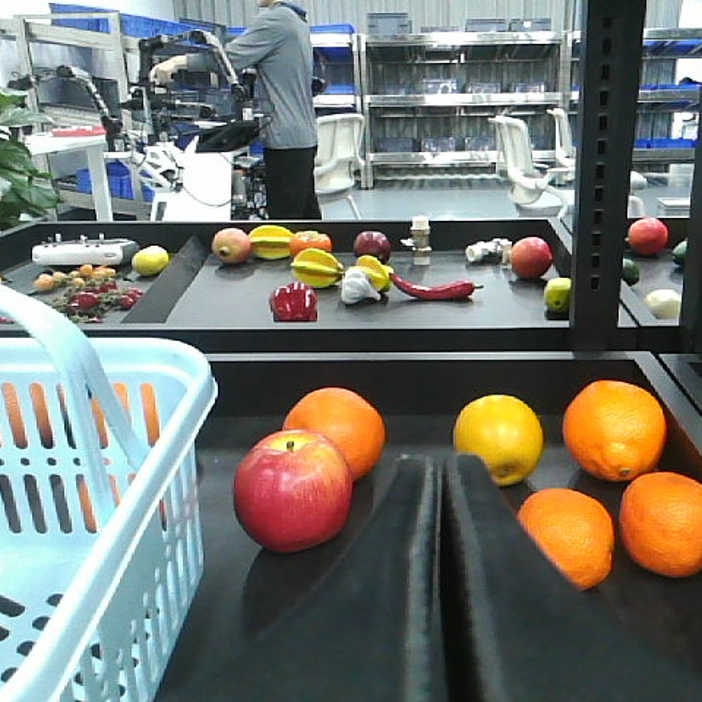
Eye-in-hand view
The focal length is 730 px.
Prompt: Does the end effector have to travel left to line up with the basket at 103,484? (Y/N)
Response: Y.

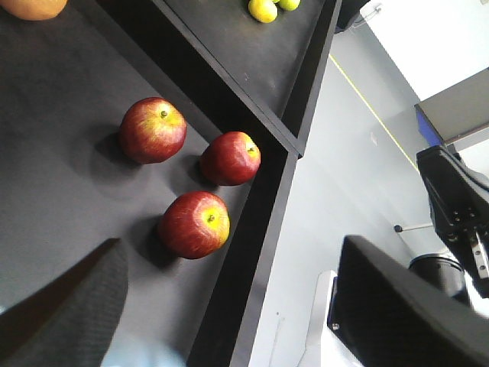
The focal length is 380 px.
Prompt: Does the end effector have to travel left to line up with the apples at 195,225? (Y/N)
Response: Y.

